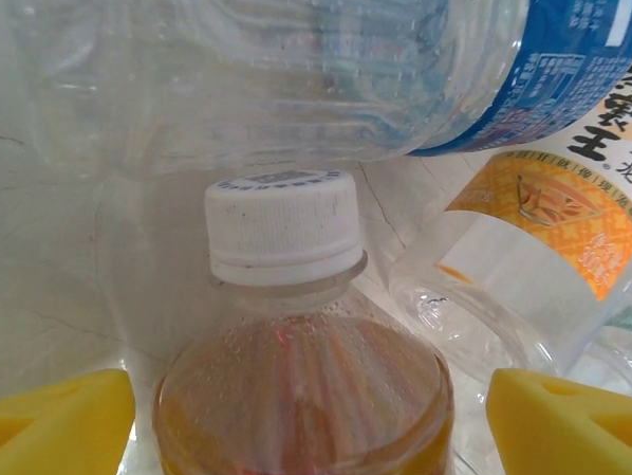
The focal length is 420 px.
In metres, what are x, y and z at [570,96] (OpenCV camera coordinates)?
(0.053, -0.029, 0.086)

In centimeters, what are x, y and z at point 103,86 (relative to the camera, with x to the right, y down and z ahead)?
(-4.6, -3.2, 8.7)

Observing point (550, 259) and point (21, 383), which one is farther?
point (550, 259)

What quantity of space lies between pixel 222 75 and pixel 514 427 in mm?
102

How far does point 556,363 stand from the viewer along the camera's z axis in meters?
0.114

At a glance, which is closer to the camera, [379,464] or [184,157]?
[379,464]

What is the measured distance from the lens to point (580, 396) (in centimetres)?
7.6

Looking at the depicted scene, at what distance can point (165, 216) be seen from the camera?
0.100m

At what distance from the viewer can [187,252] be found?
10.4 cm

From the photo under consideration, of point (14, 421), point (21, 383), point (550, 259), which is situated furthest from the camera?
point (550, 259)

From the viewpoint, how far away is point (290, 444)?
7.1 centimetres

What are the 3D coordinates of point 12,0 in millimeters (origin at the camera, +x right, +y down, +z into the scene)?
(-58, -45, 76)

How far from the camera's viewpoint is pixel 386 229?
14.1 centimetres

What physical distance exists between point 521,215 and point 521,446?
6.0 cm

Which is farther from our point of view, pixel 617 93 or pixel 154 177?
pixel 617 93

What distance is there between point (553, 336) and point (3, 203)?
134 millimetres

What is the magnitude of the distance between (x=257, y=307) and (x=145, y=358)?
44 mm

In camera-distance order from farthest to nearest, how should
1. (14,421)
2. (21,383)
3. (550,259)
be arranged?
1. (550,259)
2. (21,383)
3. (14,421)

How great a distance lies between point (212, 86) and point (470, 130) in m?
0.061

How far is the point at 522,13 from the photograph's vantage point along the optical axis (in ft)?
0.219

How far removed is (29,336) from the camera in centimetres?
8.9

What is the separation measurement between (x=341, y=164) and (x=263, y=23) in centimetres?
4.4

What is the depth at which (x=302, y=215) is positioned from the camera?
0.069 m
